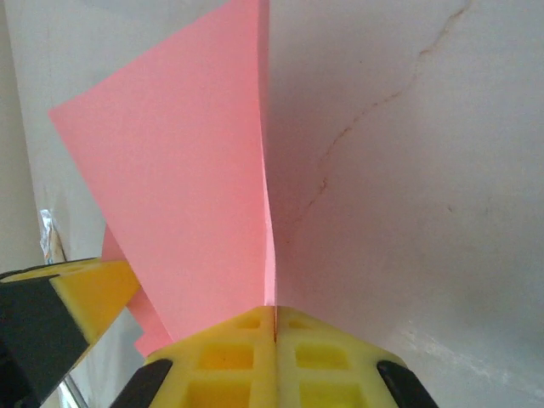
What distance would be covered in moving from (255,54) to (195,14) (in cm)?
8.8

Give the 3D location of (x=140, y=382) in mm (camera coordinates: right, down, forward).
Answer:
(-22, 31, 57)

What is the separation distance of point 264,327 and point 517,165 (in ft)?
0.237

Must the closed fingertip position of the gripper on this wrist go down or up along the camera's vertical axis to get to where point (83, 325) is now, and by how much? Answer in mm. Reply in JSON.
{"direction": "down", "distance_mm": 21}

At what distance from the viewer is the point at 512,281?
8.5 centimetres

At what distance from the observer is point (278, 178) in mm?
138

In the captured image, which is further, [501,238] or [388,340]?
[388,340]

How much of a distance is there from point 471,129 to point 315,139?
5.1cm

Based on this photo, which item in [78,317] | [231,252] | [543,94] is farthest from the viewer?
[78,317]

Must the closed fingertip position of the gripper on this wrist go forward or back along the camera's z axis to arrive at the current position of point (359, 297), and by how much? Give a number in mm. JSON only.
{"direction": "forward", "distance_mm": 25}

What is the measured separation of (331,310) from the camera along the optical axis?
0.423 ft

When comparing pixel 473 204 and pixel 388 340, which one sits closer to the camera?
pixel 473 204

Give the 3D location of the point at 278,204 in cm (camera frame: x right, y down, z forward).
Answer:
(0.3, 0.0, 14.0)

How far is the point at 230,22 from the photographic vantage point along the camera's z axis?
100 millimetres

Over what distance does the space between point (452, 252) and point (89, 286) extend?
151 mm

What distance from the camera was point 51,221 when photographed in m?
0.461

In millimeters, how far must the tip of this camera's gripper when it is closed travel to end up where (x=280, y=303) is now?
57

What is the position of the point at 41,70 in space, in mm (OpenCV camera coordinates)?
(-265, -155, 382)

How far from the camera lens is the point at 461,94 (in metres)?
0.087

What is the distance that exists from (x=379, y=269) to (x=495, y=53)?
6.9cm

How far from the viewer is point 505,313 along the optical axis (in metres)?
0.087

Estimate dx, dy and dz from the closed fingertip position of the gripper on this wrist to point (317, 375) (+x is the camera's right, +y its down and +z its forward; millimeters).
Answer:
(7, -3, -34)

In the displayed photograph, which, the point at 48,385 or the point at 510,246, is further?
the point at 48,385

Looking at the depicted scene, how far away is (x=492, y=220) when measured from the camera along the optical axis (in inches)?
3.38

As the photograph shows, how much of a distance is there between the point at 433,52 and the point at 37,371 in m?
0.194

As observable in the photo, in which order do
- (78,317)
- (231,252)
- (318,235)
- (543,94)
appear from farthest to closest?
(78,317)
(318,235)
(231,252)
(543,94)

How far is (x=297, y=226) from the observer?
5.31 inches
